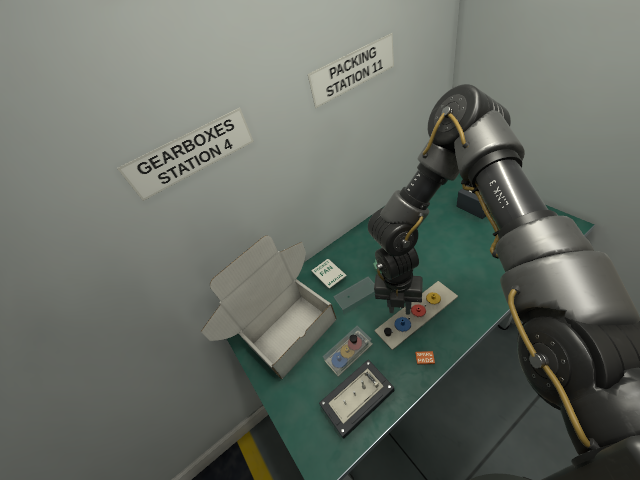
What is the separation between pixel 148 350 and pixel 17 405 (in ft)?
0.992

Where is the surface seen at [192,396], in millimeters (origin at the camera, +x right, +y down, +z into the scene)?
(-477, 586, 1176)

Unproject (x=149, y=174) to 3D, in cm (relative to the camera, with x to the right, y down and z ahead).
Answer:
(-38.0, -14.6, 70.0)

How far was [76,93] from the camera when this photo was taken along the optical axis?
563mm

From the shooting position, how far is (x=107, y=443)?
104.1 cm

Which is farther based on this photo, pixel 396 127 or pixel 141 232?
pixel 396 127

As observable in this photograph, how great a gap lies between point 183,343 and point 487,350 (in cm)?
139.7

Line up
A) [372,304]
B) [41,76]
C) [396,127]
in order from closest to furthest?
[41,76] < [372,304] < [396,127]

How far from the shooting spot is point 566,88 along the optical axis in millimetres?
878

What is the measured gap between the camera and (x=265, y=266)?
87.2 centimetres

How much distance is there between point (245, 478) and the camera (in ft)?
4.610

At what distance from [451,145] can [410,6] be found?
2.042ft

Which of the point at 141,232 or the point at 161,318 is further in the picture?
the point at 161,318

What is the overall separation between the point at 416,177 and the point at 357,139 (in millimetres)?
488

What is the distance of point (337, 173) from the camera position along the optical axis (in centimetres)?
103.8

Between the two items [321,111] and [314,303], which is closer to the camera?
[321,111]

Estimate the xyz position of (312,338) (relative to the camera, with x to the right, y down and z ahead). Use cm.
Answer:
(-2.2, 28.5, 90.8)

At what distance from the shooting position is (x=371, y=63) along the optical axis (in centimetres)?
89.7

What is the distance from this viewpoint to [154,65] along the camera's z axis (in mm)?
609

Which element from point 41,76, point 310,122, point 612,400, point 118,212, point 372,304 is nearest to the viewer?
point 612,400

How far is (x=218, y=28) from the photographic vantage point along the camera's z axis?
64.0 centimetres

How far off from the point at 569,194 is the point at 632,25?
1.574 feet

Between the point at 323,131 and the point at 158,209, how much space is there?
0.496 m
